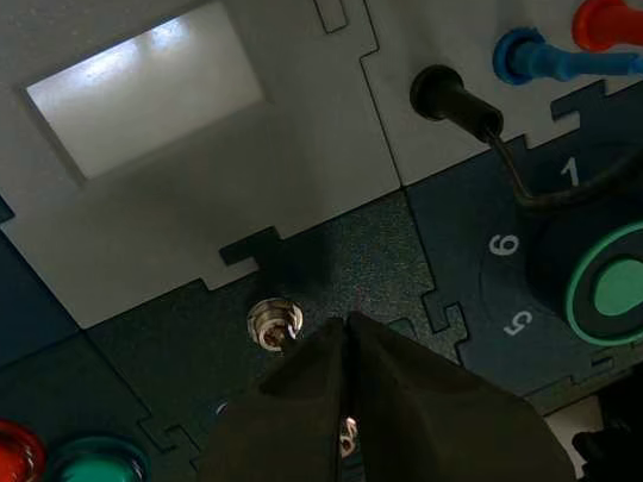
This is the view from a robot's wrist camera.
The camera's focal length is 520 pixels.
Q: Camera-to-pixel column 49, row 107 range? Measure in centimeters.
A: Approximately 11.8 cm
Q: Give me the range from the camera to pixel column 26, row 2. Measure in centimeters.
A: Approximately 10.8 cm
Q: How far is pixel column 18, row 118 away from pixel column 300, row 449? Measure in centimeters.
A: Approximately 10.0 cm
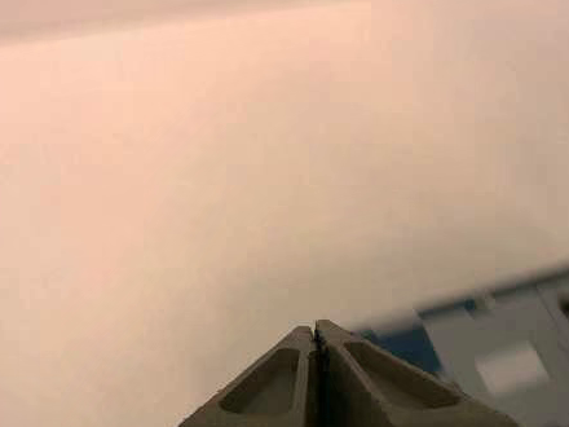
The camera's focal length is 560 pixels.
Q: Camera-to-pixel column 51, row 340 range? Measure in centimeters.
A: Approximately 40.8 cm
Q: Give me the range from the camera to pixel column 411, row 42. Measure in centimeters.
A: Approximately 64.4 cm
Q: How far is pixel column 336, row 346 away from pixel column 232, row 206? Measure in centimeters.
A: Approximately 38.0 cm
